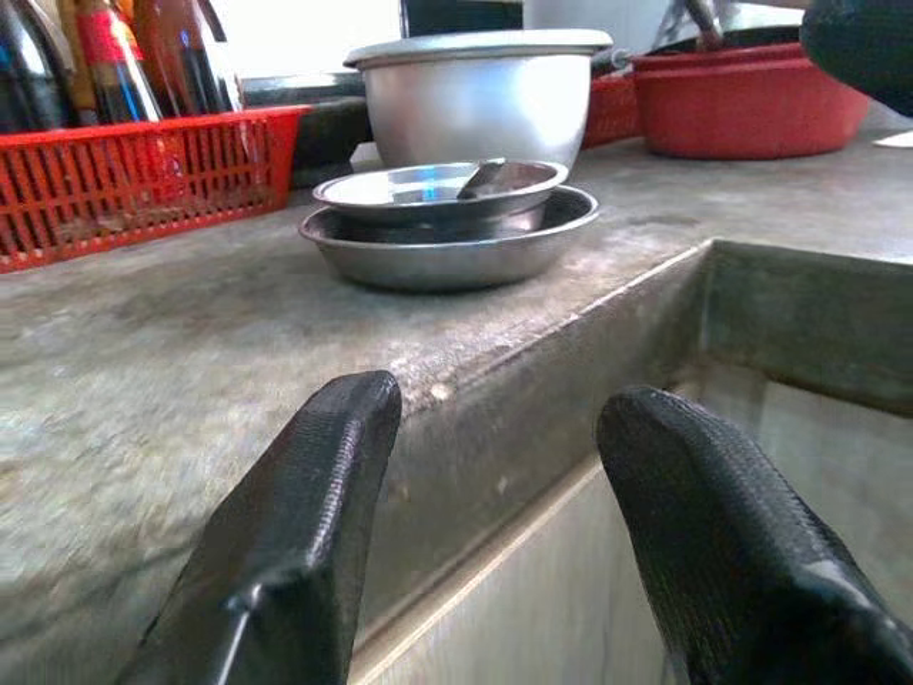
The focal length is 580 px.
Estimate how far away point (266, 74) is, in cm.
70.0
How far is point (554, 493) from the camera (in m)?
0.275
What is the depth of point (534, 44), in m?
0.430
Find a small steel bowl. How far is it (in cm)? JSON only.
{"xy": [410, 191], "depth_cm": 37.4}
